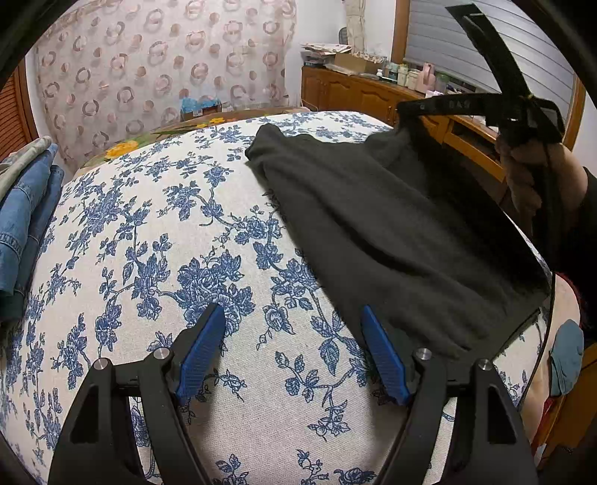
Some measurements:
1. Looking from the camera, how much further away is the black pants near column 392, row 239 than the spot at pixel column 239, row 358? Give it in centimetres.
The black pants near column 392, row 239 are farther from the camera than the spot at pixel column 239, row 358 by 4.1 cm.
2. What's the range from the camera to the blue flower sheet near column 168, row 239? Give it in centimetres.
The range from the camera to the blue flower sheet near column 168, row 239 is 15.1 cm.
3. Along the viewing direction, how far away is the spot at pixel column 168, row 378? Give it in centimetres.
The distance from the camera to the spot at pixel column 168, row 378 is 6.2 cm.
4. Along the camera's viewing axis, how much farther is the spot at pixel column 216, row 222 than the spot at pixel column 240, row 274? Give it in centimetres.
The spot at pixel column 216, row 222 is more remote from the camera than the spot at pixel column 240, row 274 by 2.7 cm.
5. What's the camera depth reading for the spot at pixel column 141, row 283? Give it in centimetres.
Seen from the camera, the spot at pixel column 141, row 283 lies at a depth of 12.6 cm.
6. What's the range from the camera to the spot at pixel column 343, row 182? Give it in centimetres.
The distance from the camera to the spot at pixel column 343, row 182 is 18.2 cm.
